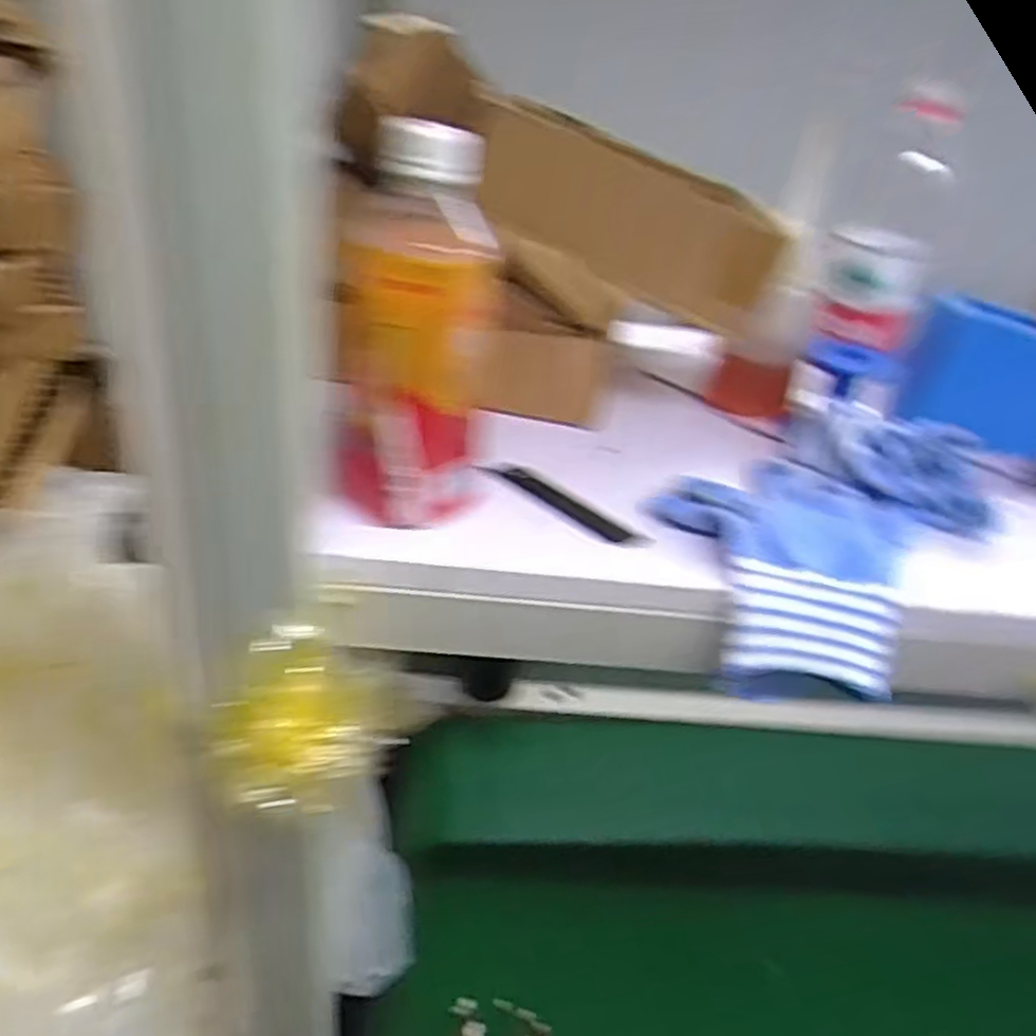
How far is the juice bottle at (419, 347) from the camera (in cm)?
40.0
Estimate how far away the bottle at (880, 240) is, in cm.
58.0
